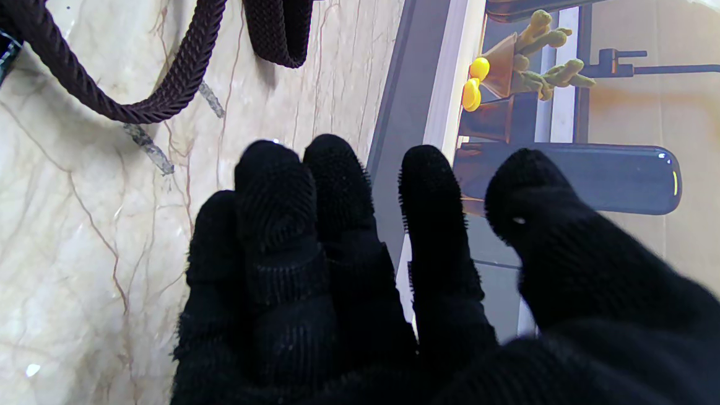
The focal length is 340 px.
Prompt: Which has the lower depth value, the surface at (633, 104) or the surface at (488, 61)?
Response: The surface at (633, 104).

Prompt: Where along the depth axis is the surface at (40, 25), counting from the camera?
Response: About 11.5 centimetres.

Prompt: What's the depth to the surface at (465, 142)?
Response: About 48.0 centimetres.

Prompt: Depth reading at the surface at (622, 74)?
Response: About 42.3 centimetres.

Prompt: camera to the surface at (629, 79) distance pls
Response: About 41.7 centimetres.

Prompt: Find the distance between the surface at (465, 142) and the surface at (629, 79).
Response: About 21.7 centimetres.

